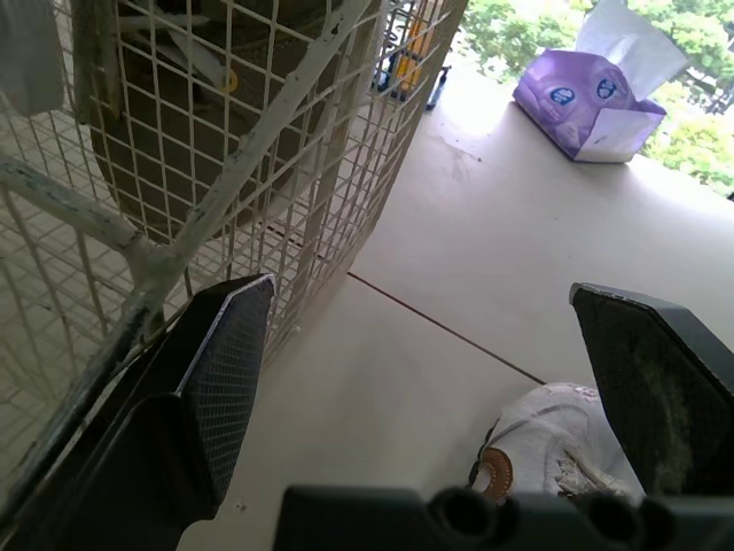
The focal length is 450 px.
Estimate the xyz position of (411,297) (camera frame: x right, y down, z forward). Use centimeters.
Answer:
(2.5, 1.4, 26.8)

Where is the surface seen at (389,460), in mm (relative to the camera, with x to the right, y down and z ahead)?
(9, 81, 194)

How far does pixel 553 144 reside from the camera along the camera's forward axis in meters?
0.499

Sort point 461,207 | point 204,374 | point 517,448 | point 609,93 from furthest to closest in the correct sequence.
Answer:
point 609,93
point 461,207
point 517,448
point 204,374

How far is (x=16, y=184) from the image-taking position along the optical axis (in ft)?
0.243

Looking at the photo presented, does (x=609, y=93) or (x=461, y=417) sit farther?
(x=609, y=93)

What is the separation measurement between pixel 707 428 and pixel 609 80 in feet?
1.804

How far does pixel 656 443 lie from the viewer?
0.225 feet

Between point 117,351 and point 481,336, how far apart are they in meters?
0.219

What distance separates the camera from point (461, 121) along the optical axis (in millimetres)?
472

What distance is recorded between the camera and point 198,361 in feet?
0.206

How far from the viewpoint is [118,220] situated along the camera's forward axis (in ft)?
0.239

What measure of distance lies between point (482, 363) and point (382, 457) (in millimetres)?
83

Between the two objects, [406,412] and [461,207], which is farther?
[461,207]

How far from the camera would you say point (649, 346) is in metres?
0.072

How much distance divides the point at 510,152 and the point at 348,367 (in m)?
0.328

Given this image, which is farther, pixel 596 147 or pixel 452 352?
pixel 596 147

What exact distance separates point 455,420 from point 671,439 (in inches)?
6.12

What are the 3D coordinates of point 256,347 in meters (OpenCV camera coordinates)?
(-0.022, 0.014, 0.089)

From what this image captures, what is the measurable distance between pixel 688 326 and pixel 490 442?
0.490 feet

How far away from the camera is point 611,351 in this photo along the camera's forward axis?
0.083m

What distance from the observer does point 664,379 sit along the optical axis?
68mm

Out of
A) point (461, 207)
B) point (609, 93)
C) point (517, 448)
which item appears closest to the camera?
point (517, 448)
